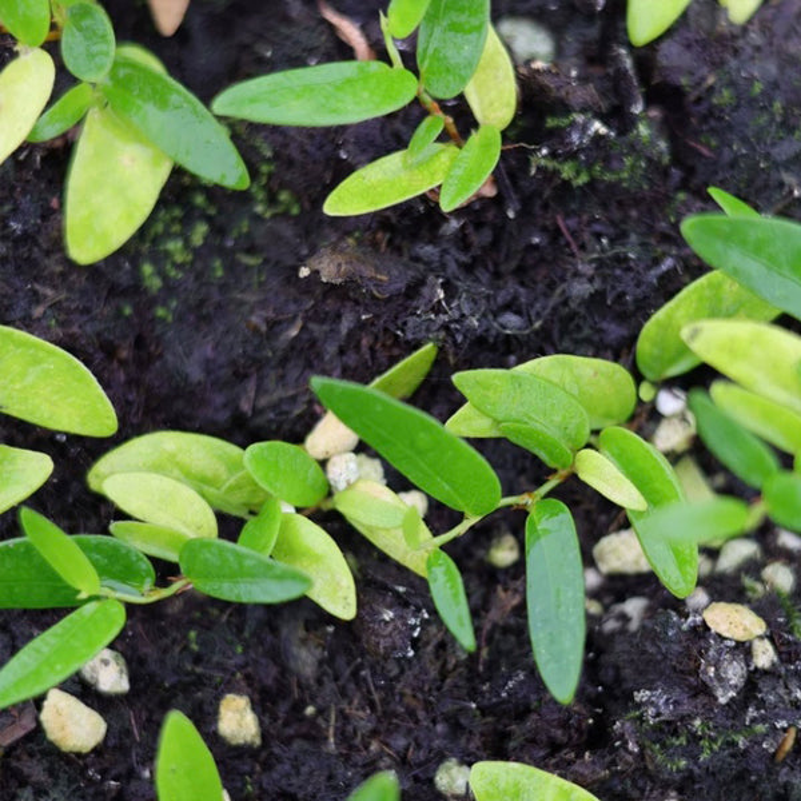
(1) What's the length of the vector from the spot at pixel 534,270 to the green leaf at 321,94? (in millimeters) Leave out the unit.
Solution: 35
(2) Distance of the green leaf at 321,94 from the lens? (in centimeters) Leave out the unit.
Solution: 17.1
